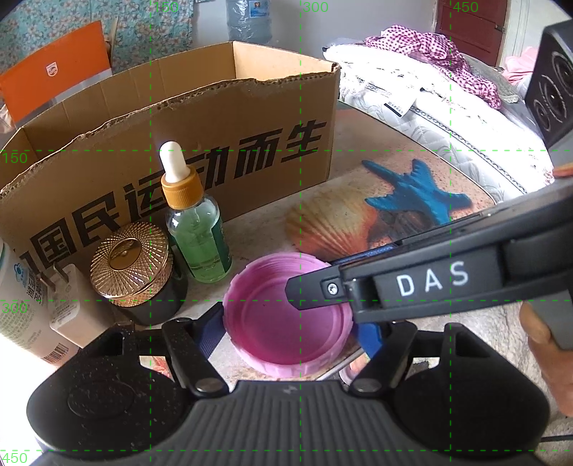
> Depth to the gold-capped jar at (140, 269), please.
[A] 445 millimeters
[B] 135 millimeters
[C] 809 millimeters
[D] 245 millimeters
[B]
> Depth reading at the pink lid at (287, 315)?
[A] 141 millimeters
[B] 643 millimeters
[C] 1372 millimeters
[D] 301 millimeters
[A]
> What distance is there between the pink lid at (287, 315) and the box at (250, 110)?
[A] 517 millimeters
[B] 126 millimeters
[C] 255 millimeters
[B]
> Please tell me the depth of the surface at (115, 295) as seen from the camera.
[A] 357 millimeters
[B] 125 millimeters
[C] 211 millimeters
[B]
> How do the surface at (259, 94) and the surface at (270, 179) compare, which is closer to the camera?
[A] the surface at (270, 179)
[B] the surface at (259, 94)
[B]
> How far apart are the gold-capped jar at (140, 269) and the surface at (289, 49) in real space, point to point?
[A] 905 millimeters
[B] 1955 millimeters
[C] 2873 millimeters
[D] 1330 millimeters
[B]
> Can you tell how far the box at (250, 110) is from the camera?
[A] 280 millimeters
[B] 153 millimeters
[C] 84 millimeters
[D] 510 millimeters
[B]
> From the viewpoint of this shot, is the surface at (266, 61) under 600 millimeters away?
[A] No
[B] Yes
[B]
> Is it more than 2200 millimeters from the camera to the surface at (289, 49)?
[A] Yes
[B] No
[B]
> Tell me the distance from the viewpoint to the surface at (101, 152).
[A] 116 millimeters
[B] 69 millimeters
[A]
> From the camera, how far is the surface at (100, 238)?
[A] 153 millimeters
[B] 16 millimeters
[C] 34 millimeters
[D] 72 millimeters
[A]
